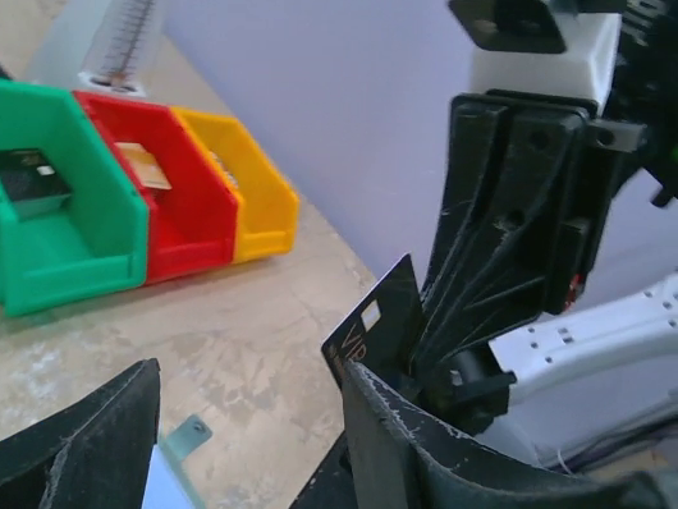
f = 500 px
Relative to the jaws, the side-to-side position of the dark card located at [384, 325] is 5cm to the right.
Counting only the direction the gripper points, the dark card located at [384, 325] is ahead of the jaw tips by 4cm.
